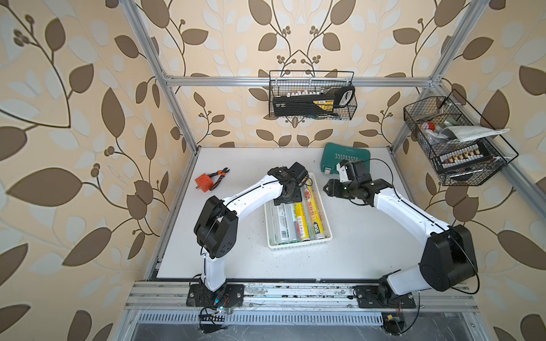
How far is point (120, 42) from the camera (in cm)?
69.9
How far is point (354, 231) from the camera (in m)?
0.914
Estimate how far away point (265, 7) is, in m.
0.743
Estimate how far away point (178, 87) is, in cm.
97.7
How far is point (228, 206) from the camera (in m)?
0.497
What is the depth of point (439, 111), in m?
0.750
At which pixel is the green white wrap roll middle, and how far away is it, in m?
(273, 228), 0.872 m
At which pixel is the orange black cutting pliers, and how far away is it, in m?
(222, 173), 1.102 m
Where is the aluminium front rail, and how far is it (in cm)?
(142, 297), 76.3 cm
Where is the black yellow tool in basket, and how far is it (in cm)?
(324, 102), 82.3 cm
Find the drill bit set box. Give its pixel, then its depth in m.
(473, 154), 0.668 m
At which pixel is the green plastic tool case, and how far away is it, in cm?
(332, 154), 115.5 cm
